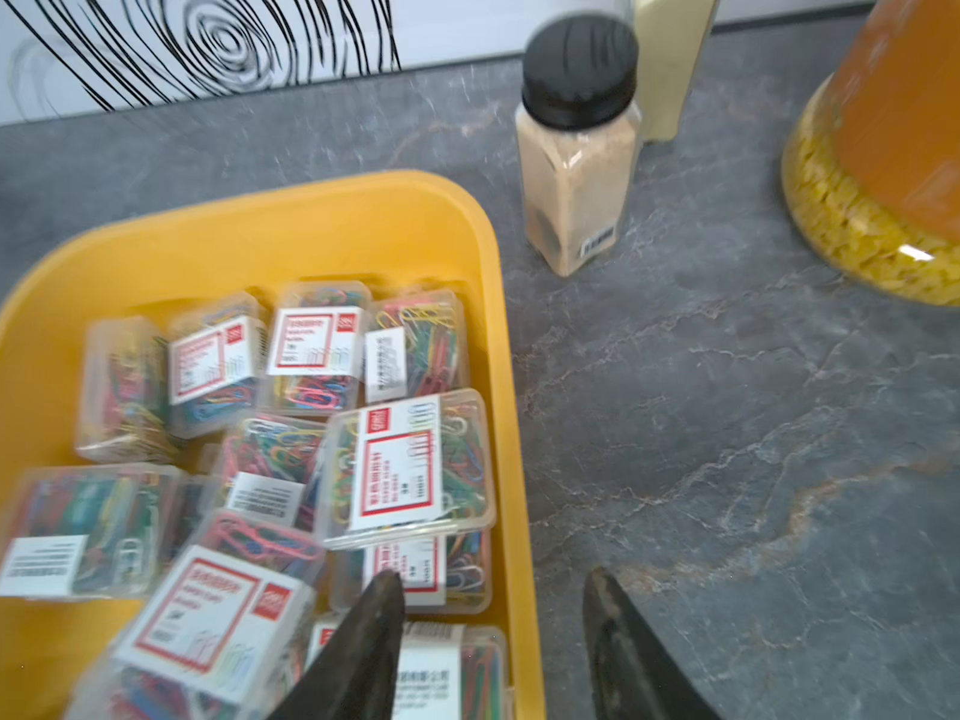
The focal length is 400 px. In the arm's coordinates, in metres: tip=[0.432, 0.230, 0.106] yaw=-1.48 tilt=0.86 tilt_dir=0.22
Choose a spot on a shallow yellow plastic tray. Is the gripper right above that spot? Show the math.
Shallow yellow plastic tray: pixel (394, 231)
Spot straight below the gripper: (509, 576)
Offset right in the image ~ -0.060 m
Offset up in the image ~ 0.145 m
Image right, in the arm's axes = (cos(yaw), sin(yaw)) = (cos(-1.48), sin(-1.48)) = (0.091, -0.996)
Image up, in the arm's axes = (-sin(yaw), cos(yaw)) = (0.996, 0.091)
Move = offset right * image right + offset up * image up = -0.060 * (0.091, -0.996) + 0.145 * (0.996, 0.091) = (0.139, 0.073) m
New position = tip + move = (0.432, 0.230) + (0.139, 0.073) = (0.571, 0.303) m
Length of the move = sqrt(0.139**2 + 0.073**2) = 0.157 m
Lined up (within 0.02 m)? 0.157 >= 0.02, so no
